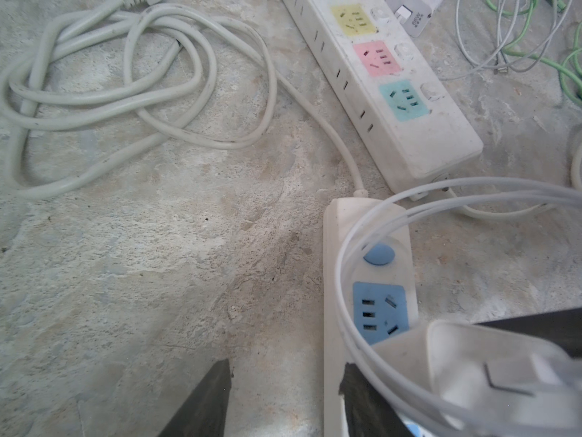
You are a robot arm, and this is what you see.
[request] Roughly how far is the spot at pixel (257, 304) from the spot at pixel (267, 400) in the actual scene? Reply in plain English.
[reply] The distance is about 51 mm.
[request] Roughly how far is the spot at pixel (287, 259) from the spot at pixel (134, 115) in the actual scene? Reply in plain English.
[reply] The distance is about 151 mm.
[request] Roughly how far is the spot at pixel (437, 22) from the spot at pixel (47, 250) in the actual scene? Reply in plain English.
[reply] The distance is about 431 mm.
